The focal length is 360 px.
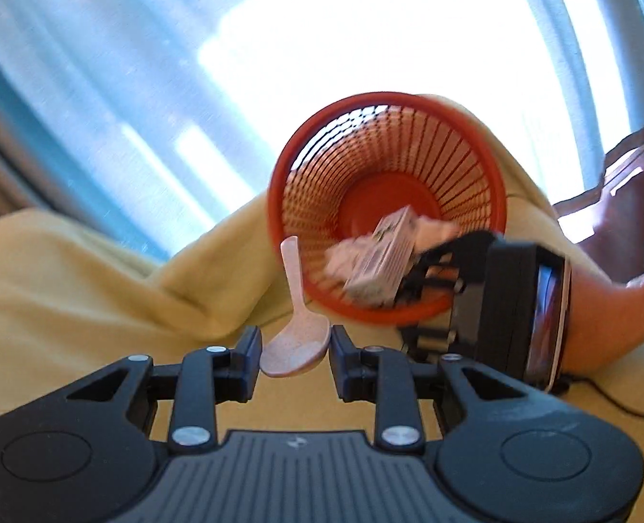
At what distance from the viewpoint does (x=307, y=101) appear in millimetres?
564

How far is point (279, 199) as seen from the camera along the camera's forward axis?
31.1cm

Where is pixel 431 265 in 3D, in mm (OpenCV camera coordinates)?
(89, 4, 283)

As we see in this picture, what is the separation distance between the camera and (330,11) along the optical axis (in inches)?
18.63

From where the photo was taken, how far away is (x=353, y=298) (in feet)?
0.99

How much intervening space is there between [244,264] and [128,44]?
385 millimetres

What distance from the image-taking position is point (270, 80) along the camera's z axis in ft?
1.75

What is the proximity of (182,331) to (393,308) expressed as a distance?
0.37 metres

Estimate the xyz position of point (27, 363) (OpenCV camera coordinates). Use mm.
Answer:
(-313, 115, 278)

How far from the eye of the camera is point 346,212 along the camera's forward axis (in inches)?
18.50

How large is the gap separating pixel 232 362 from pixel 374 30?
0.58 meters

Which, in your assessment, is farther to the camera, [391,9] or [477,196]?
[391,9]

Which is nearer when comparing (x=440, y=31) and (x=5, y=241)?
(x=5, y=241)

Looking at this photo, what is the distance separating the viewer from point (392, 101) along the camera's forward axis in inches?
11.26

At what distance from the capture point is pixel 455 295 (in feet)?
0.85

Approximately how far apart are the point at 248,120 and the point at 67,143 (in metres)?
0.32

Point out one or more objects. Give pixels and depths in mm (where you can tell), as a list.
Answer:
- pale pink spoon (299,311)
- red mesh basket (383,143)
- yellow-green blanket (42,297): 340 mm

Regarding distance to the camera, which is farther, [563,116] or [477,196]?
[563,116]
